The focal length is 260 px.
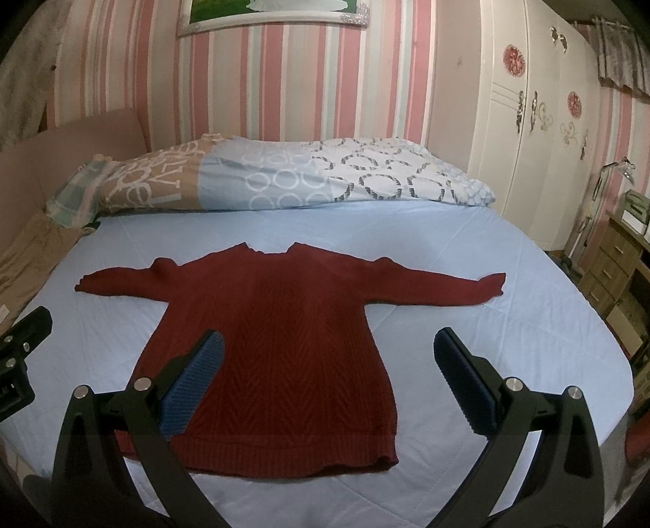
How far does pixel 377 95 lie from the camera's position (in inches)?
58.69

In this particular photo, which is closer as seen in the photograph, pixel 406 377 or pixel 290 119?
pixel 406 377

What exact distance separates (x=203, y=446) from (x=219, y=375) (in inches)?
4.85

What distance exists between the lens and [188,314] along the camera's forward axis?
1.463ft

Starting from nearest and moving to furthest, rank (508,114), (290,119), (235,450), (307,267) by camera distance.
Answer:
(235,450) → (307,267) → (508,114) → (290,119)

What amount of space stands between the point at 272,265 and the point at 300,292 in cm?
11.9

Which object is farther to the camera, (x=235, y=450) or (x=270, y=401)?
(x=270, y=401)

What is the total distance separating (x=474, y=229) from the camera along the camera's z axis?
2.683ft

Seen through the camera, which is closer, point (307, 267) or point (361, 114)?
point (307, 267)

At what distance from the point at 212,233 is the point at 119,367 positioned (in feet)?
1.658

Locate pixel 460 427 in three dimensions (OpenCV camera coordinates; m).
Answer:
(0.202, 0.246, 0.285)

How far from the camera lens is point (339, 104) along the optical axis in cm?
152.2

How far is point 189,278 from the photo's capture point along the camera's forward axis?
0.545 m

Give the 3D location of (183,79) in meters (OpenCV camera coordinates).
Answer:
(-1.018, -1.314, 1.257)

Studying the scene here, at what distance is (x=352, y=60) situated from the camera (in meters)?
1.329

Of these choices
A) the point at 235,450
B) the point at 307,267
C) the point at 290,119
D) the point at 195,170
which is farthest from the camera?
the point at 290,119

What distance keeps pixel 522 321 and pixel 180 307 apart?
0.759 m

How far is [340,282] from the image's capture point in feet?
1.843

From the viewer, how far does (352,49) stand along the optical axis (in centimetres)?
127.7

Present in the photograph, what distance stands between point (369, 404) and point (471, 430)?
0.171 meters

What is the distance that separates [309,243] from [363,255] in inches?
6.01

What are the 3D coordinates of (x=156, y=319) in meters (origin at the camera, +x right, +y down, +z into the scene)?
(-0.347, 0.116, 0.437)

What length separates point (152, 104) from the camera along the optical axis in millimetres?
1308
